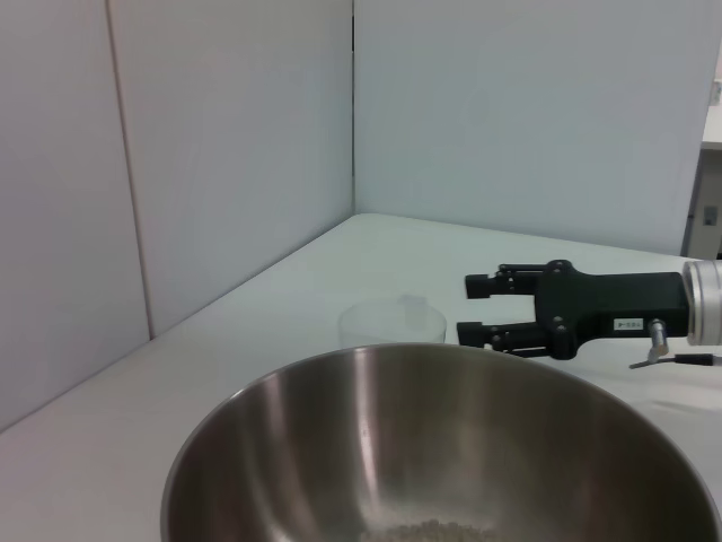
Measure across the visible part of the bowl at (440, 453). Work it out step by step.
Real size ≈ 21.8 cm
Edges: (185, 443), (672, 443)
Size in pixels = 672 − 185 = 487 px
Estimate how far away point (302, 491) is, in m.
0.36
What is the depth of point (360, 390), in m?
0.38
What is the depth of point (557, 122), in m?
0.75
